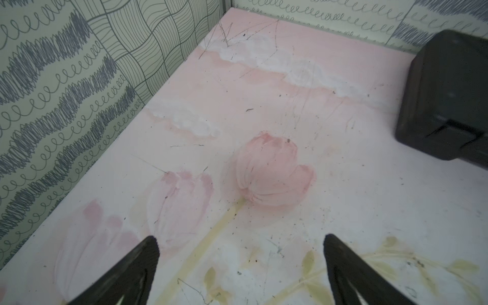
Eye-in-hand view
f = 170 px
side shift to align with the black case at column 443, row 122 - 23.7 cm right
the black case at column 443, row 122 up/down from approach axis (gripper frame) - 2.4 cm up
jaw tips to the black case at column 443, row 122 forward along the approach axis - 12.8 cm
